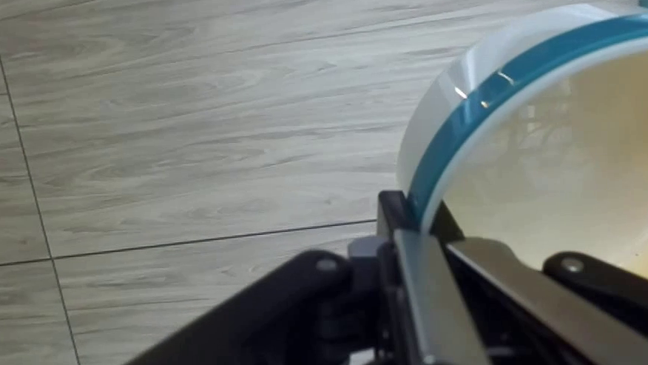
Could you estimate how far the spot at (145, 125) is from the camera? about 1.446 metres
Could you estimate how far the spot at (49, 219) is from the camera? about 1.537 metres
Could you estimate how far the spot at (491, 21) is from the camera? about 1.320 metres
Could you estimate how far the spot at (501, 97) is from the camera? about 0.124 metres
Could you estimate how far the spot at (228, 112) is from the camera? about 1.419 metres
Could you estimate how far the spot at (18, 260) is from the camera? about 1.570 metres
